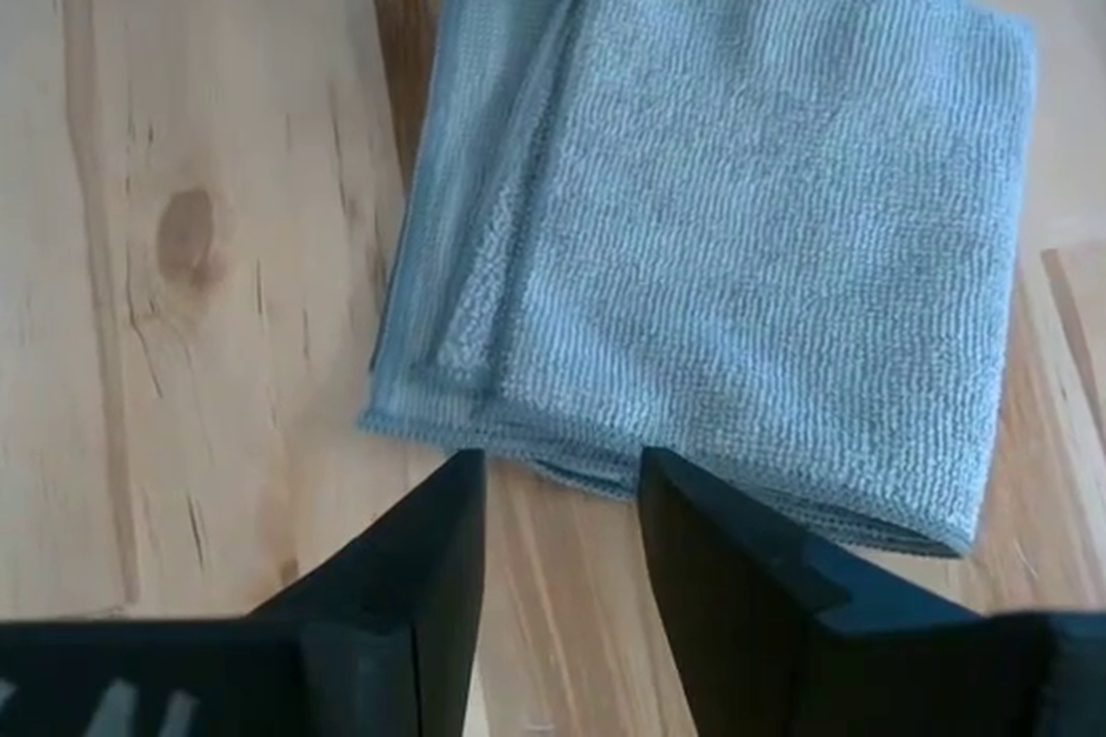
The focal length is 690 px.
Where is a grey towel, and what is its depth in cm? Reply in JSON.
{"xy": [711, 243], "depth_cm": 17.3}
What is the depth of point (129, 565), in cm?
18.5
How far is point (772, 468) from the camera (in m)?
0.158
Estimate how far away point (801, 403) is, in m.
0.167
